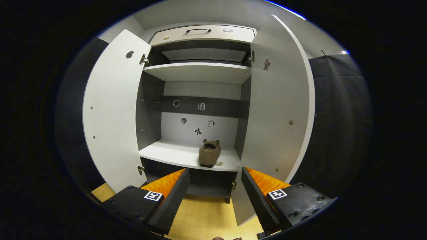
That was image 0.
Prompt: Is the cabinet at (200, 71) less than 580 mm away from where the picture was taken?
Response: Yes.

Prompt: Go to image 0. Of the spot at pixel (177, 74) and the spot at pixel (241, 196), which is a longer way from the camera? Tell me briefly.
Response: It would be the spot at pixel (177, 74).

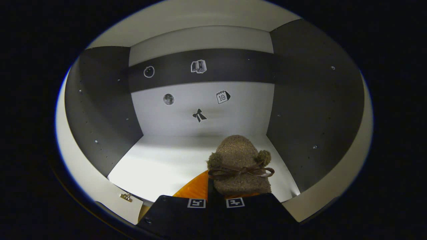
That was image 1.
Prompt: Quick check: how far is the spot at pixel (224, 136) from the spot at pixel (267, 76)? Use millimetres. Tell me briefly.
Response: Roughly 279 mm in a straight line.

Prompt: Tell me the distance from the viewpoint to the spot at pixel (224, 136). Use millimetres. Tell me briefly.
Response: 382 mm, roughly.

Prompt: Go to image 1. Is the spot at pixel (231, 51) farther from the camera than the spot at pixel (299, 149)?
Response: Yes.

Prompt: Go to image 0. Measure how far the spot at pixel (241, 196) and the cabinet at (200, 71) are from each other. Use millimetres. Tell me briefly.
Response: Somewhere around 603 mm.

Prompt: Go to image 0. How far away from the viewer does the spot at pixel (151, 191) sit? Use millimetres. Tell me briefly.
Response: Depth: 72 mm.

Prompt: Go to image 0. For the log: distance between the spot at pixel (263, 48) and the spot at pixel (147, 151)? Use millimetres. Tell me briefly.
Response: My estimate is 652 mm.

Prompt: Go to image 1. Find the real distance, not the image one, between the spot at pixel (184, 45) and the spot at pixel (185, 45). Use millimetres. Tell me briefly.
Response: Approximately 4 mm.

